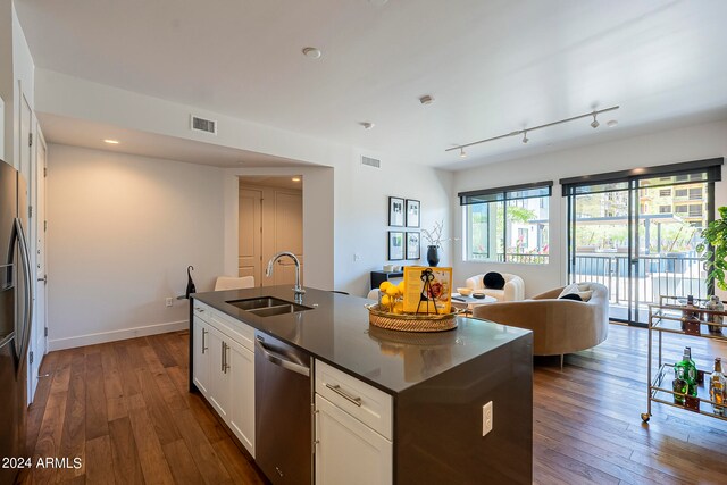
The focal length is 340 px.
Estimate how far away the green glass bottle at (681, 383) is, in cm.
233.4
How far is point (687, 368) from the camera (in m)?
2.346
